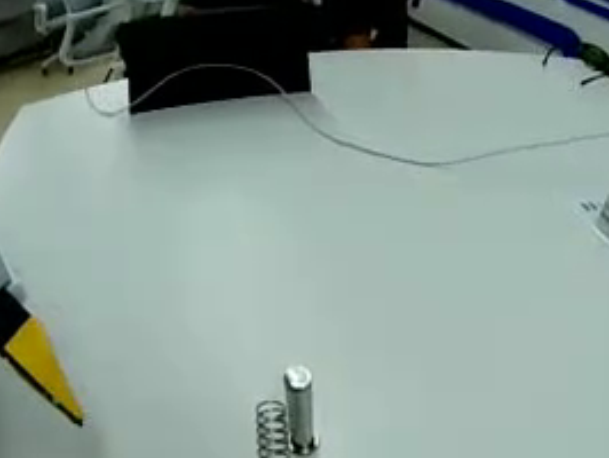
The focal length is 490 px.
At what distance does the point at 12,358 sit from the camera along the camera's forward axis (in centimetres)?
17.5

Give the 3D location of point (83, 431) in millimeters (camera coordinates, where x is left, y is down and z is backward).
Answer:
(126, 104, -229)

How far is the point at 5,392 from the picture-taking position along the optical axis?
0.813 ft

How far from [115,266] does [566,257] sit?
34.4cm

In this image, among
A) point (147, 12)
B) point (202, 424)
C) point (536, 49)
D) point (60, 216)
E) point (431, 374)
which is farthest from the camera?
point (536, 49)

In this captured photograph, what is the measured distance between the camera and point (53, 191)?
42.8 centimetres

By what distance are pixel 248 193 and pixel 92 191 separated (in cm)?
15.3

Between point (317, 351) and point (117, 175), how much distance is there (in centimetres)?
28.4

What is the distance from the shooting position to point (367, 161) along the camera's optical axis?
17.71 inches

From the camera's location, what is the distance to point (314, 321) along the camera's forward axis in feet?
0.95

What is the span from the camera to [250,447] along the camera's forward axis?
0.734ft

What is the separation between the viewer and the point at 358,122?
520 mm

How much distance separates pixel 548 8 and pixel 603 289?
281.4cm

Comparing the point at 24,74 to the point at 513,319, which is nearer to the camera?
the point at 513,319

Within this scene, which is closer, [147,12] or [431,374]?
[431,374]

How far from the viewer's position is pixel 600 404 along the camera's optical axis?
0.23 metres

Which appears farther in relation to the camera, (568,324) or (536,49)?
(536,49)

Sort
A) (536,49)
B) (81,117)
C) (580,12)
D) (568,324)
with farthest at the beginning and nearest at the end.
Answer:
1. (536,49)
2. (580,12)
3. (81,117)
4. (568,324)

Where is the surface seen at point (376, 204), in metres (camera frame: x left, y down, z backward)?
(-0.058, -0.020, -0.393)

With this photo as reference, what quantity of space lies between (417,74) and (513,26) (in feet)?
8.77

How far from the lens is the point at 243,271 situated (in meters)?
0.33

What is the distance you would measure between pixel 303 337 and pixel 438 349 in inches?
3.19

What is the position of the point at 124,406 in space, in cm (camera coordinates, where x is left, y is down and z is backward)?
(10.3, 9.3, -24.3)
